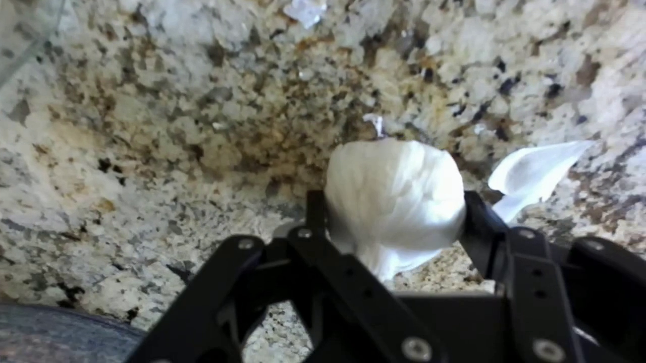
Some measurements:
closer one (the spot at pixel x=535, y=118, the garlic at x=390, y=192): garlic at x=390, y=192
depth of the spot at pixel x=402, y=305 (cm): 8
the spot at pixel x=438, y=128 depth from viewpoint (cm): 17
the spot at pixel x=54, y=27 observed depth (cm): 15
deeper object, the spot at pixel x=144, y=15 vs the spot at pixel x=236, y=239: spot at pixel x=144, y=15
the spot at pixel x=7, y=338 observed depth (cm): 13
